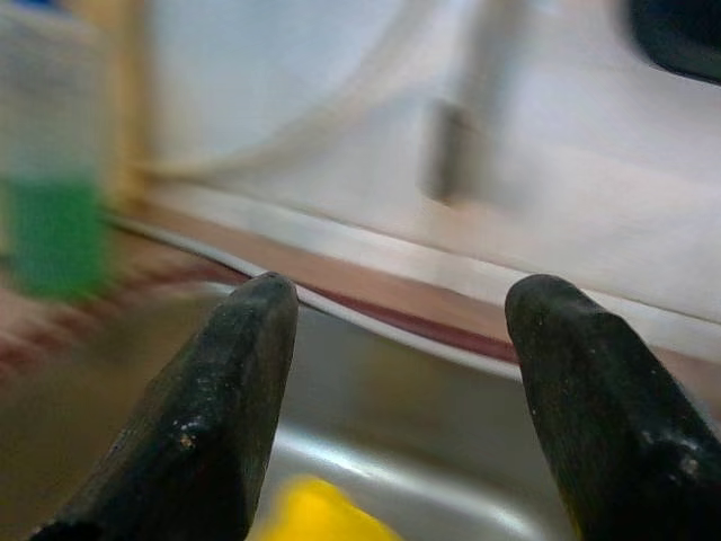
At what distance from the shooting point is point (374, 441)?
1.312 ft

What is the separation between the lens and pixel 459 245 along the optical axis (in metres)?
0.410

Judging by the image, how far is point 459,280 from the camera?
42.1cm

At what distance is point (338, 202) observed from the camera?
0.422 meters

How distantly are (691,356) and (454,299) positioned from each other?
0.212 meters

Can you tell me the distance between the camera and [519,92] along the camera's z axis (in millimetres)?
351

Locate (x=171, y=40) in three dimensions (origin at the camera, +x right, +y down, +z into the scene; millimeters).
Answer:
(-167, -203, 404)

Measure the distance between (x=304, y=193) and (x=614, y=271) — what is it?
0.284 metres

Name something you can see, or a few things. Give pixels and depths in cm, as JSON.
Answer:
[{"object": "bowl", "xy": [310, 514], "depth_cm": 31.7}]

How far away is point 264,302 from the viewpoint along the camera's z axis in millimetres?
80

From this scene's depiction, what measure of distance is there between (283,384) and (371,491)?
0.351 meters

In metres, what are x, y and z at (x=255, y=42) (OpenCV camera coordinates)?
(-0.088, -0.192, 0.387)

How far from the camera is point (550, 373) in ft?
0.266

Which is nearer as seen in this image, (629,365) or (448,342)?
(629,365)

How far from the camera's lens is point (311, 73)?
0.384 m

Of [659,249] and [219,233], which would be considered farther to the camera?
[219,233]

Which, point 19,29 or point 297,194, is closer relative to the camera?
point 19,29

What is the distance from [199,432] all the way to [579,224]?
1.275ft
